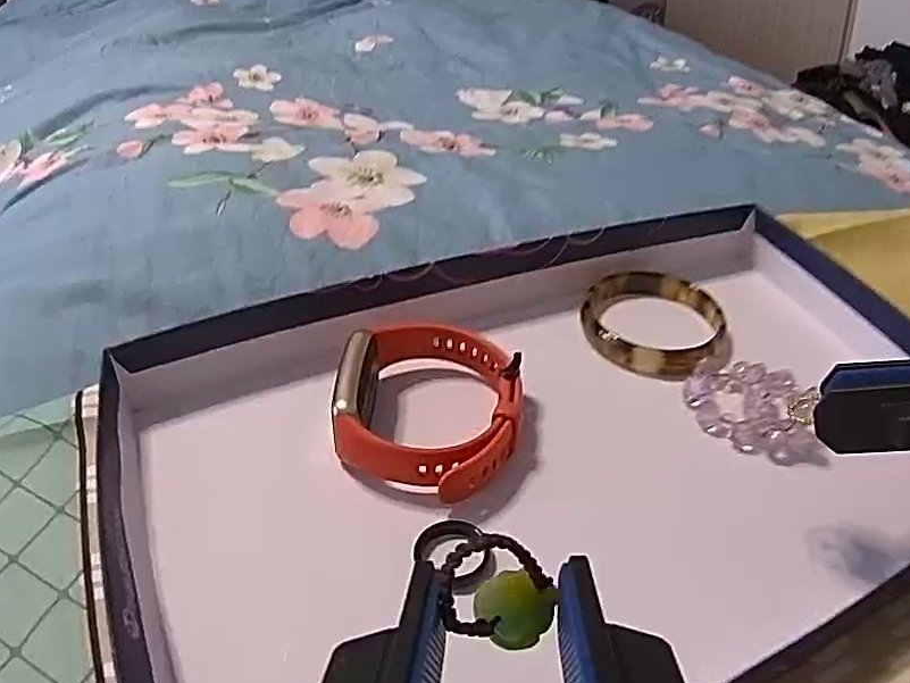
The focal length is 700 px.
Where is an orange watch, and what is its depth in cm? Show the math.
Location: (455, 473)
Endpoints: (337, 375), (517, 438)
Size in the image = sqrt((517 - 337)^2 + (438 - 375)^2) = 191 px
Real size ≈ 6.1 cm
Depth = focal length * real size / size in the image = 700 * 6.1 / 191 = 22.4 cm
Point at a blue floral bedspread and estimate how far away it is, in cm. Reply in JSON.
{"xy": [297, 103], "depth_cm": 70.6}
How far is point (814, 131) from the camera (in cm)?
78.2
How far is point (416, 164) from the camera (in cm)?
56.9
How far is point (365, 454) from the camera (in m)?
0.213
